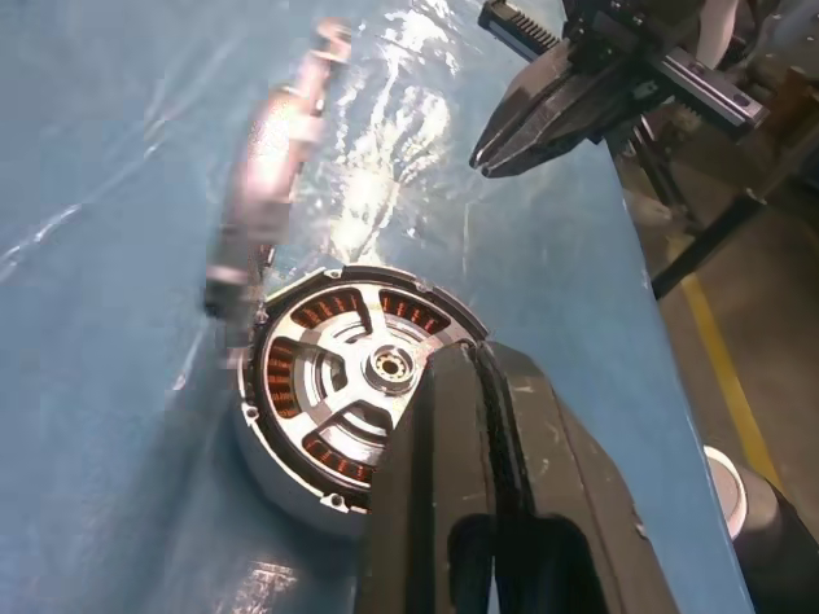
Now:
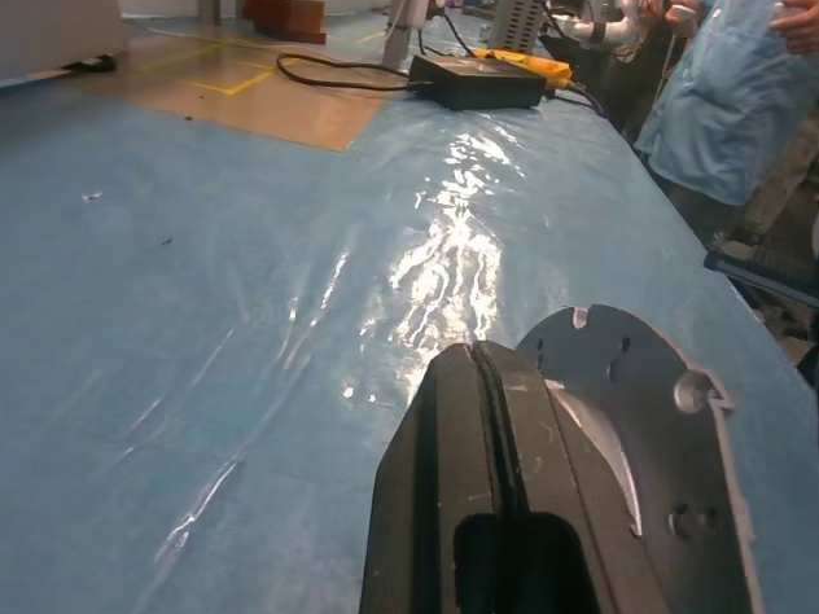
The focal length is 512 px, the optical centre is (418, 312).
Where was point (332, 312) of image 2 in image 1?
[200, 104]
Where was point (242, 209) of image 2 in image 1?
out of view
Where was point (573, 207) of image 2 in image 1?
[478, 50]
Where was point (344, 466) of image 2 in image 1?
[185, 228]
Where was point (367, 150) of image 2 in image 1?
out of view
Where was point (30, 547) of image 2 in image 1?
out of view
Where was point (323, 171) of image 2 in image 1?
out of view
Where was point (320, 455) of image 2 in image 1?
[165, 216]
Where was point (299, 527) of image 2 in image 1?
[135, 265]
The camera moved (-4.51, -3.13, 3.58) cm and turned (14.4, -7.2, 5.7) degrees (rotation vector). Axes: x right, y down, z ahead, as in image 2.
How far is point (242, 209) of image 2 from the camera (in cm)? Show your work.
Match in image 1: out of view, so can't triangulate
Estimated depth ≈ 35.3 cm
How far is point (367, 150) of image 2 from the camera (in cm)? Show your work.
Match in image 1: out of view, so can't triangulate
Estimated depth ≈ 48.5 cm
